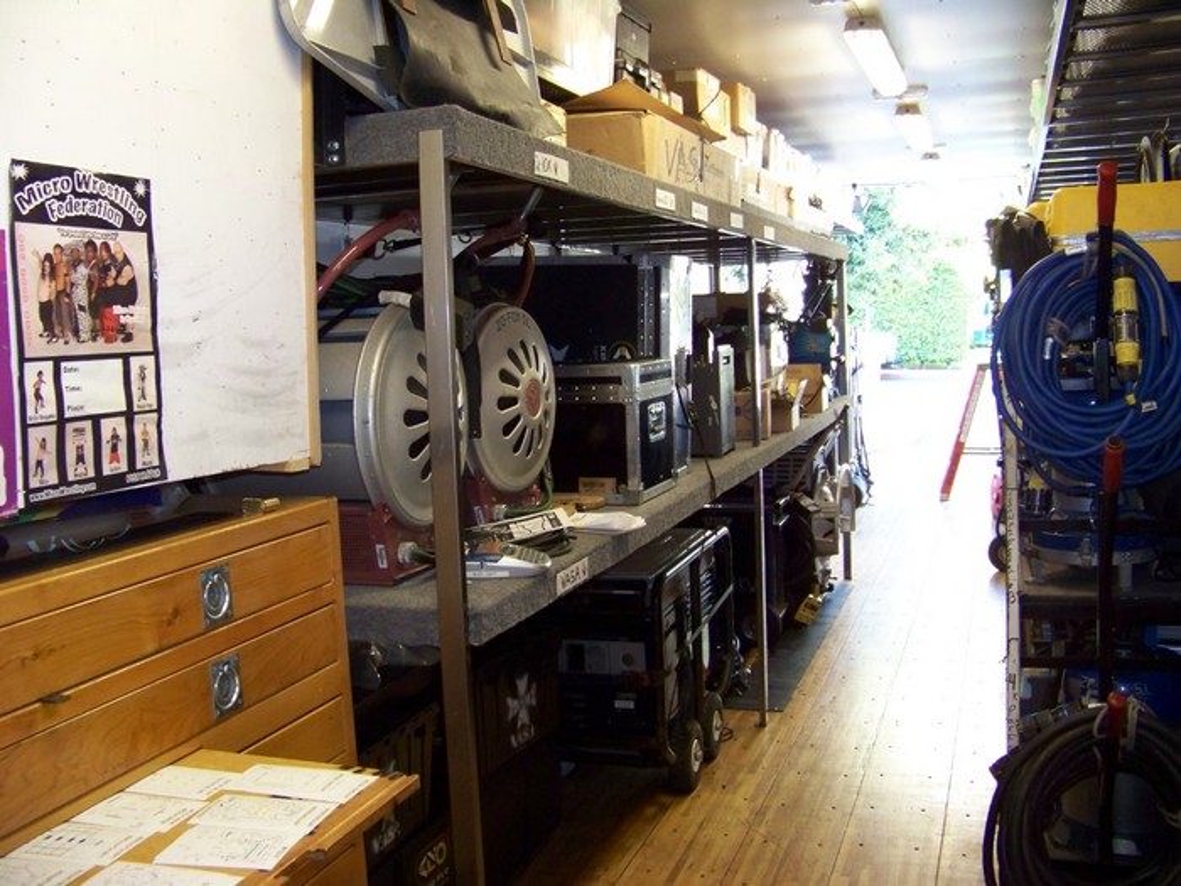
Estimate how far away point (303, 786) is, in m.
1.719
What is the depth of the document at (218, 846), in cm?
151.7
